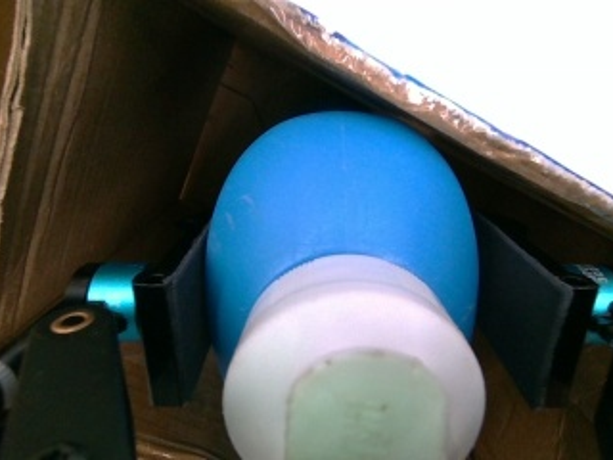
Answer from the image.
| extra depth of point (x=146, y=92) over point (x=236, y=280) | 2 inches. |
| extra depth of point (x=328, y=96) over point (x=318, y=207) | 6 inches. |
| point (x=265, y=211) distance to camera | 3 inches. |
